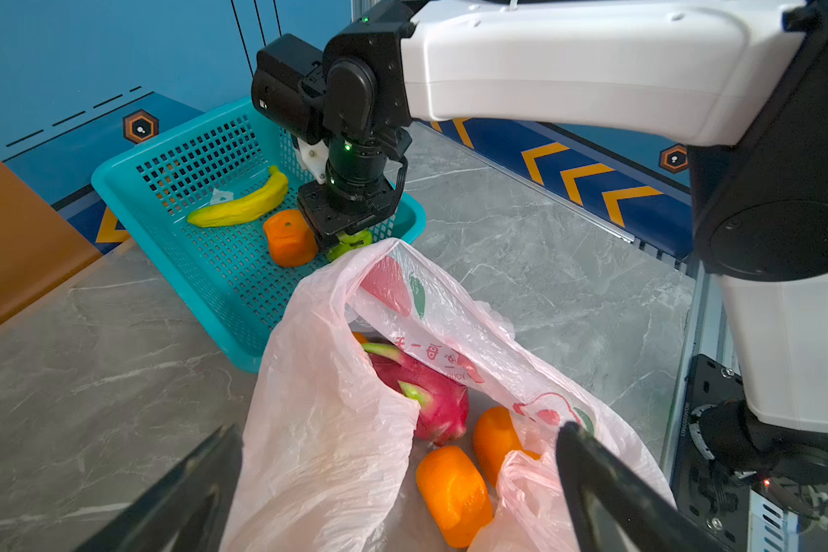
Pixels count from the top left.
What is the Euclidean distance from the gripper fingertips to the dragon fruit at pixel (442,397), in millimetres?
237
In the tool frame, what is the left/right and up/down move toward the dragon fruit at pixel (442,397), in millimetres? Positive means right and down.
43, 167
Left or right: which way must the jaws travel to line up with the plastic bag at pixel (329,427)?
left
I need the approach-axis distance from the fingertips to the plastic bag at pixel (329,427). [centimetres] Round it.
9
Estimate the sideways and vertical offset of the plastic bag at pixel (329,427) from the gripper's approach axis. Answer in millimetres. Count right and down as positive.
-46, 106
